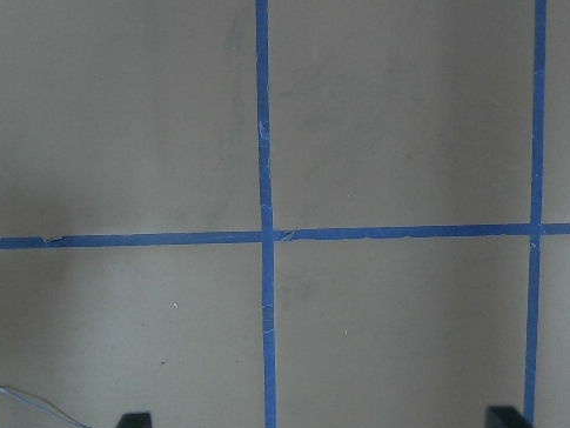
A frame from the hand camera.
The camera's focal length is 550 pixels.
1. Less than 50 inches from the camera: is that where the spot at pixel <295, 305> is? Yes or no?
yes
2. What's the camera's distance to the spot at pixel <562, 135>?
The depth is 19.0 inches.
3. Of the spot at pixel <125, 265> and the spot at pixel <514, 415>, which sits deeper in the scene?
It would be the spot at pixel <125, 265>.
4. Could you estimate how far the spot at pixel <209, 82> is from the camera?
Approximately 18.1 inches.
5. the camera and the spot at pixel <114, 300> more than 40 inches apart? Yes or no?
no
